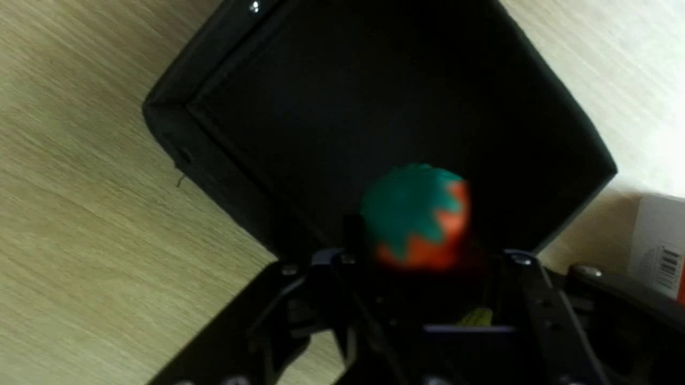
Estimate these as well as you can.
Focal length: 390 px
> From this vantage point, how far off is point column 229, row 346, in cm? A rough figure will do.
9 cm
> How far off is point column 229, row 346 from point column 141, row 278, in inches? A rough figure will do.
7 in
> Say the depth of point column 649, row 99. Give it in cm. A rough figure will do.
24 cm
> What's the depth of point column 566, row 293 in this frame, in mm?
119 mm
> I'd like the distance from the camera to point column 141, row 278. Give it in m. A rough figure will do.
0.24 m
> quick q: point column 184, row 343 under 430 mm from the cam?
yes
